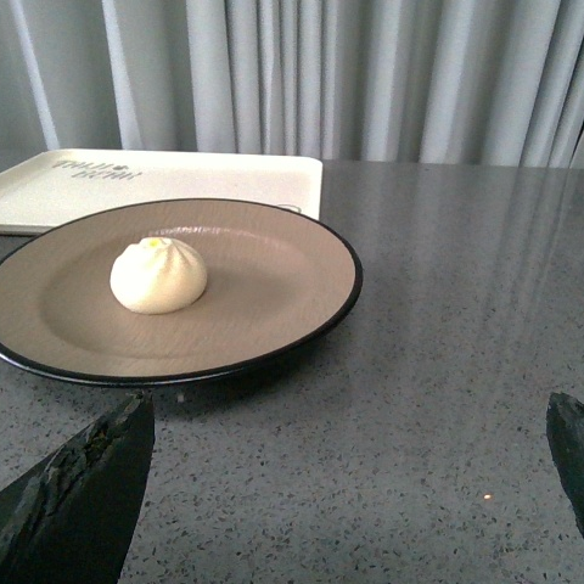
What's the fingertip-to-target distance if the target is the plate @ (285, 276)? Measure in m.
roughly 0.242m

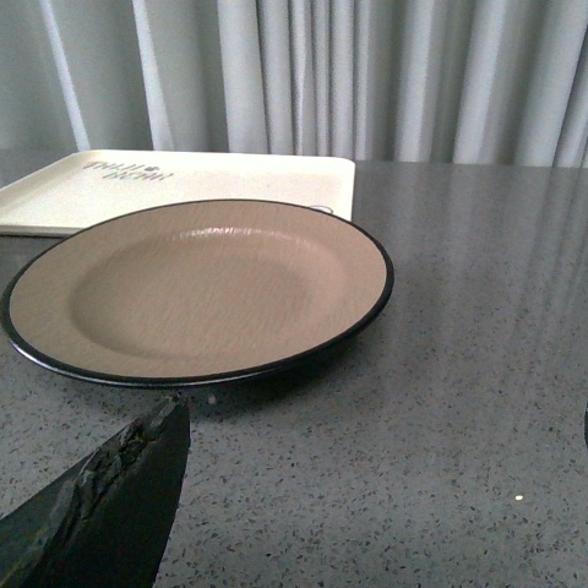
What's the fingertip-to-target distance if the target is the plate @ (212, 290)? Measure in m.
roughly 0.257m

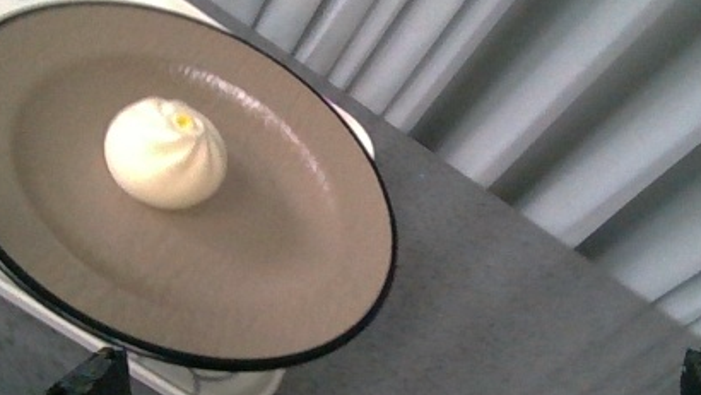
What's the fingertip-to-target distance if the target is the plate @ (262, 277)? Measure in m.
roughly 0.246m

